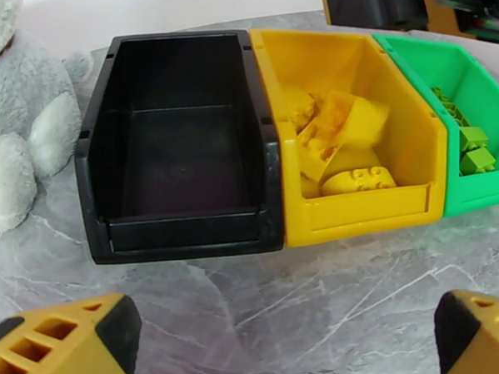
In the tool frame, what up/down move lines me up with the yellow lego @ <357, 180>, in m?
down 0.058 m
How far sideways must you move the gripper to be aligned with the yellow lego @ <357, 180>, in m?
right 0.050 m
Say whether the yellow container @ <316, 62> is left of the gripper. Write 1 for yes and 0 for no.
0
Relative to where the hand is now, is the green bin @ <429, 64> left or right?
right
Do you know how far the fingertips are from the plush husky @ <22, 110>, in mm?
roughly 229 mm
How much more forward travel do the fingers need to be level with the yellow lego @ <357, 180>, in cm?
roughly 15.8 cm
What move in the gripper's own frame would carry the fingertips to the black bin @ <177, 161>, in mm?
left 92 mm, down 55 mm, forward 181 mm
